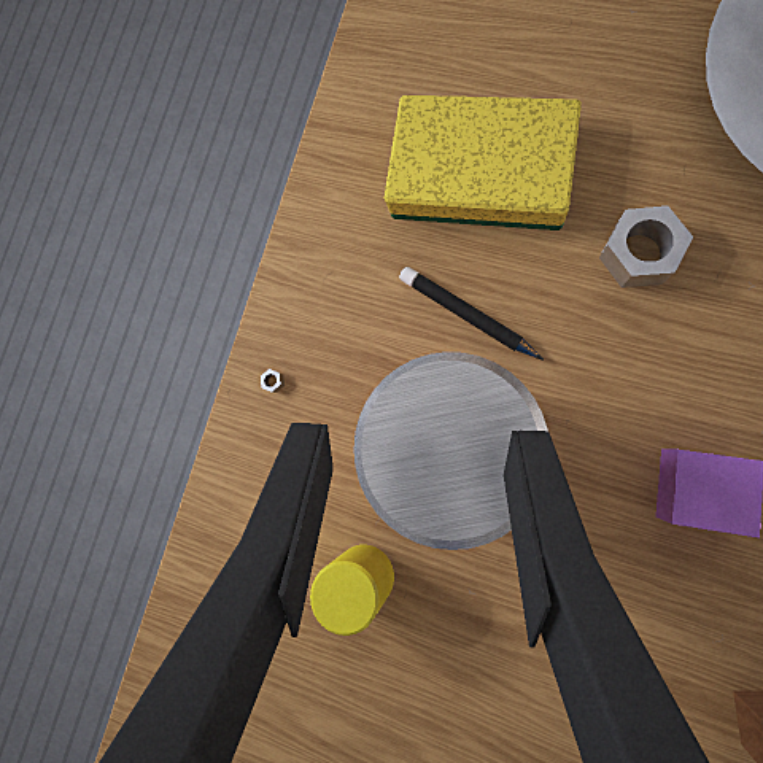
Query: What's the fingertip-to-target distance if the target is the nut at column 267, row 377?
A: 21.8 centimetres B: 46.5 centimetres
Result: A: 21.8 centimetres
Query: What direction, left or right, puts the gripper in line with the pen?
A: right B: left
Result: A: right
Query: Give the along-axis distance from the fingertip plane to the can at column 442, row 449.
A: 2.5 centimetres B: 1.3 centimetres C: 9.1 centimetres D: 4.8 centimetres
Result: D: 4.8 centimetres
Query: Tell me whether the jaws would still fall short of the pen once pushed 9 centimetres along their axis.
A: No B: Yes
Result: B: Yes
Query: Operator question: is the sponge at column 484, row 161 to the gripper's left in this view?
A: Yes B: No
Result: B: No
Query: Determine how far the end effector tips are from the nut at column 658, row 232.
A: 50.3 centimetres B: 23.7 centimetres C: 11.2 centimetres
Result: B: 23.7 centimetres
